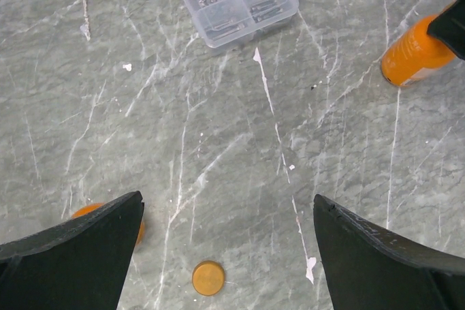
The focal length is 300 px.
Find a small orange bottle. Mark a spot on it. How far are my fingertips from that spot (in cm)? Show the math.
Where the fingertips would meet: at (227, 200), depth ≈ 14.9 cm
Small orange bottle: at (417, 54), depth ≈ 35.7 cm
Ahead = object depth - fingertip depth = 35.7 - 14.9 = 20.8 cm
Right of the fingertips ≈ 22.4 cm
Down from the fingertips ≈ -15.3 cm
Straight-line distance = sqrt(ahead^2 + right^2 + down^2) = sqrt(20.8^2 + 22.4^2 + (-15.3)^2) = 34.2 cm
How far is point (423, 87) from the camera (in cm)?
43.1
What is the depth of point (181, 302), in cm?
36.0
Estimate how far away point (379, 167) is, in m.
0.407
